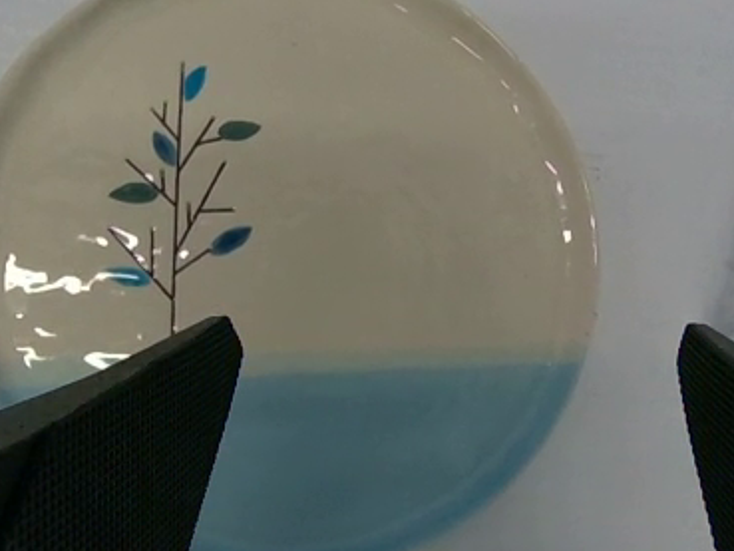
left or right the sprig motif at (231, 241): Left
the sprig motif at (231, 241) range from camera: 25.2 centimetres
